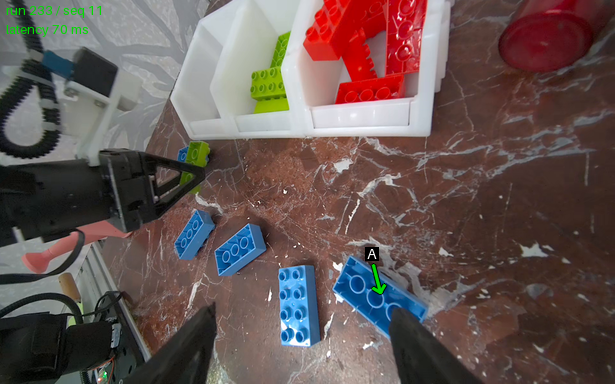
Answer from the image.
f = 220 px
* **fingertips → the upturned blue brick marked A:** 4.1 inches.
